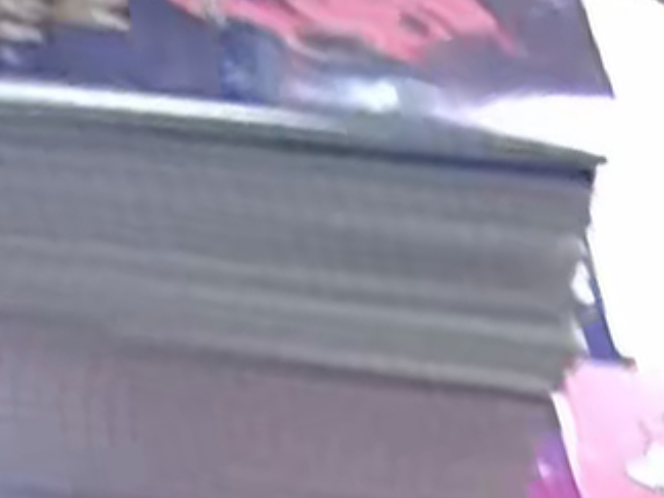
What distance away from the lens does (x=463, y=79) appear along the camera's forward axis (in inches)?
16.10

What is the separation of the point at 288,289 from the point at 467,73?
0.249 feet

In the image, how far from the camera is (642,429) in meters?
0.705

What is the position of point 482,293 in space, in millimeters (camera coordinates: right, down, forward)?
(37, 11, 393)

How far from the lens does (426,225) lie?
38.6 centimetres

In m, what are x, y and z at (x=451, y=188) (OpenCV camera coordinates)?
(0.029, -0.015, 0.383)

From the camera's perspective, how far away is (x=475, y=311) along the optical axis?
0.395m

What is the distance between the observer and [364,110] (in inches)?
15.12

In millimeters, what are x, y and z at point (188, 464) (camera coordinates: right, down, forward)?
(-40, 60, 439)

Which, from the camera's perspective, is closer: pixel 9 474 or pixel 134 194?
pixel 134 194

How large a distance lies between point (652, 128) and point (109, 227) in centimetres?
167.5

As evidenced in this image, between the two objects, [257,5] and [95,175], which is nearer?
[95,175]

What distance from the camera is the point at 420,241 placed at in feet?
1.271

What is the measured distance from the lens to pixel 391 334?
0.399m

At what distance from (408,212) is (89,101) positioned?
8.2cm

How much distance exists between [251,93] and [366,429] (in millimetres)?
102

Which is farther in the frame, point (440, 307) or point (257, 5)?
point (257, 5)

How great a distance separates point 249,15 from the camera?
1.413 feet

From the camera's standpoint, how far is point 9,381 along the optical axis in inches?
16.40

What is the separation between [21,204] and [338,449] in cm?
11.6
